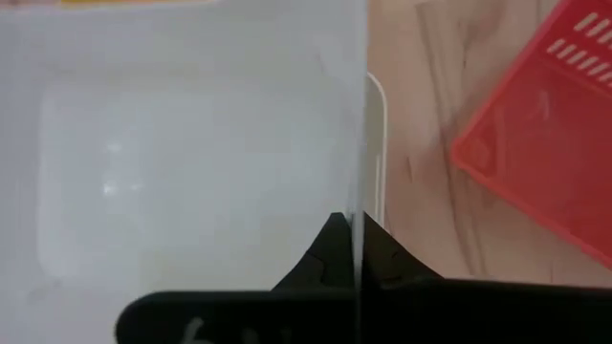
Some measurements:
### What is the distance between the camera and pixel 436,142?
It's roughly 24.0 centimetres from the lens.

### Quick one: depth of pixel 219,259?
18.9 centimetres from the camera.

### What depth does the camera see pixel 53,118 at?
Estimated at 21.0 centimetres.

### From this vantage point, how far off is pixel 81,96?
Roughly 20.7 centimetres from the viewpoint.

